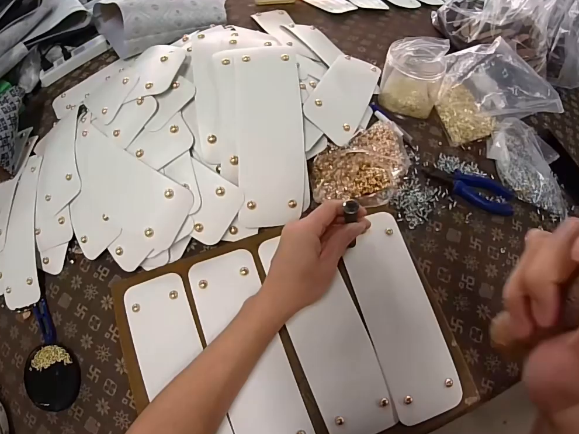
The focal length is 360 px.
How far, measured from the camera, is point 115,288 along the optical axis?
0.442 metres

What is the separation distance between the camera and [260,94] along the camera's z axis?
1.489ft

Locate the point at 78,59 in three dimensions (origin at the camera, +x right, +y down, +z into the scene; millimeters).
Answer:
(-496, -378, 682)

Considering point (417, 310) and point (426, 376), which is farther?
point (417, 310)

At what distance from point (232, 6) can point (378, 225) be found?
688mm

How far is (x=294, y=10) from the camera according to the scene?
77.0 centimetres

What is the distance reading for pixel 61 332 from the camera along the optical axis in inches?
16.48

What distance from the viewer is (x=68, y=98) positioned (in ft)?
2.064

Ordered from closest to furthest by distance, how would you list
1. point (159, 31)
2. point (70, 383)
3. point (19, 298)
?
point (70, 383) → point (19, 298) → point (159, 31)

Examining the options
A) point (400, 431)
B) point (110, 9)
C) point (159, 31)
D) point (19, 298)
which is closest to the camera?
point (400, 431)

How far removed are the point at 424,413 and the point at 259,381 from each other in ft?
0.644

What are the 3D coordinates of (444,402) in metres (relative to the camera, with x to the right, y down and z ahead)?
(0.181, 0.214, 0.349)

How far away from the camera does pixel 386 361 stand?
0.379 meters

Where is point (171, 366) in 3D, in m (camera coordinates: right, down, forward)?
(-0.142, 0.177, 0.388)

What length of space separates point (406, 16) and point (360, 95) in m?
0.406

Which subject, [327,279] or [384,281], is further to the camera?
[384,281]

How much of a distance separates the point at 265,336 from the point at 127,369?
7.65 inches

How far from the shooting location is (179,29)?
66.1cm

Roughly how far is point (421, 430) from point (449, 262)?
22.5 centimetres

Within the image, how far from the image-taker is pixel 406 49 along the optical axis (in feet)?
1.630

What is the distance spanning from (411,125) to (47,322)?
66.1cm

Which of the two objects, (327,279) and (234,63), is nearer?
(327,279)

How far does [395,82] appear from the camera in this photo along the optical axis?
1.865ft
